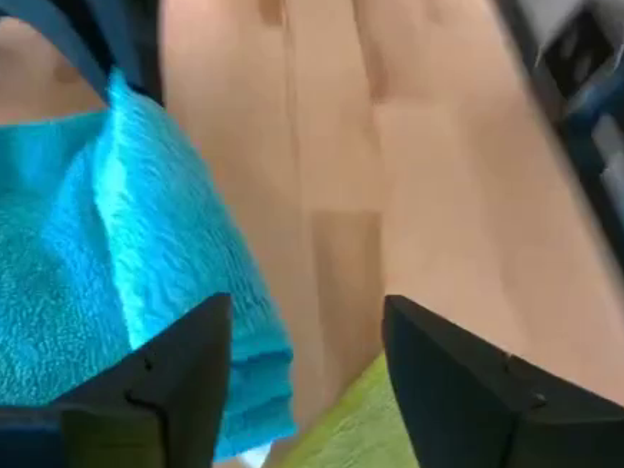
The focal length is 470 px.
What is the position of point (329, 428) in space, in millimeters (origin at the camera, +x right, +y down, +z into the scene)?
(6, 70, 167)

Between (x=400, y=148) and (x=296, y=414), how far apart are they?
0.461 feet

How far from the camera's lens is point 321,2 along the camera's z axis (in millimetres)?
290

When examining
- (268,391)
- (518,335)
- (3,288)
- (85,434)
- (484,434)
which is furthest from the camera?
(518,335)

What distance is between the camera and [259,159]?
0.220 m

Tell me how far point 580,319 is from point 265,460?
0.148m

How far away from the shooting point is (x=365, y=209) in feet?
0.713

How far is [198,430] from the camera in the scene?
2.86 inches

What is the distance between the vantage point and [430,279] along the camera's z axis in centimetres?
20.5

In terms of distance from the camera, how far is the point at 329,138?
23.5 centimetres

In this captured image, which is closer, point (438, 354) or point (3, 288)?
point (438, 354)

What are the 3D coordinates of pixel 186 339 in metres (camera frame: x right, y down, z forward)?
(-0.022, 0.018, 0.078)

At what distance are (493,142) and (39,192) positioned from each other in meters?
0.222

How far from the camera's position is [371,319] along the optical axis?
191mm

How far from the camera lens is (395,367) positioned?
98mm

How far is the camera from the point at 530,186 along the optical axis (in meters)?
0.244

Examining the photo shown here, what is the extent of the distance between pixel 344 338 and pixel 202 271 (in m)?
0.077

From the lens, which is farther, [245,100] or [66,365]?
[245,100]

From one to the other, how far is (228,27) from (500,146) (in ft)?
0.541

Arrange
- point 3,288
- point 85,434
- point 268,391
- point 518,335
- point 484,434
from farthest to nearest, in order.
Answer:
point 518,335, point 3,288, point 268,391, point 484,434, point 85,434

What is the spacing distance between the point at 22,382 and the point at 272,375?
0.298 ft

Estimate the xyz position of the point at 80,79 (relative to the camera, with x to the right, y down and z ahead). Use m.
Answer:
(-0.117, -0.078, 0.225)
